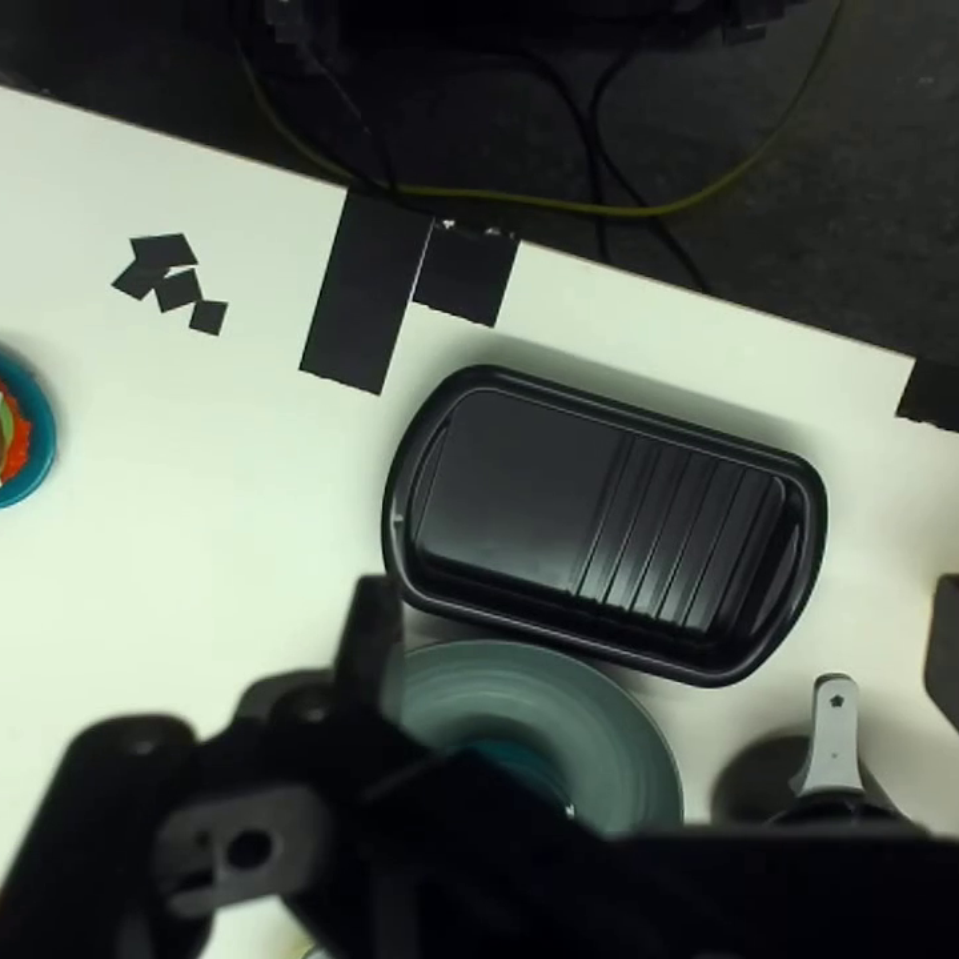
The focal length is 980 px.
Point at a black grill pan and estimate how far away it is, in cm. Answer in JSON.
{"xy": [608, 520], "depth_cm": 59.3}
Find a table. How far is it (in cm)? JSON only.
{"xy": [149, 574], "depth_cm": 61.0}
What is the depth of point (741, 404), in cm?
57.7
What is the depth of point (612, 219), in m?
1.348
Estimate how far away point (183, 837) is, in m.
0.103
